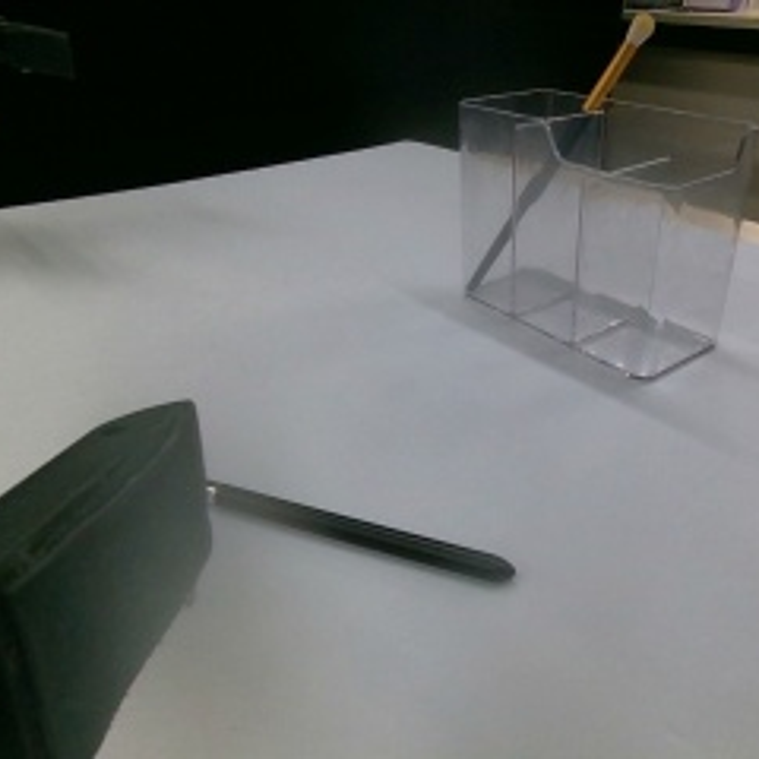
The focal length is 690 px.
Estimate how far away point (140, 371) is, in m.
0.309
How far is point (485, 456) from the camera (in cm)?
25.5
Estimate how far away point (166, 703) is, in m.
0.171
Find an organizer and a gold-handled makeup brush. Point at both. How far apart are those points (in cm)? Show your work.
Organizer: at (602, 194), depth ~ 27.7 cm
Gold-handled makeup brush: at (605, 86), depth ~ 32.7 cm
Difference across the image ~ 6.6 cm
Depth difference = 32.7 - 27.7 = 5.0 cm
Straight-line distance = sqrt(difference across the image**2 + depth difference**2) = sqrt(6.6**2 + 5.0**2) = 8.3 cm
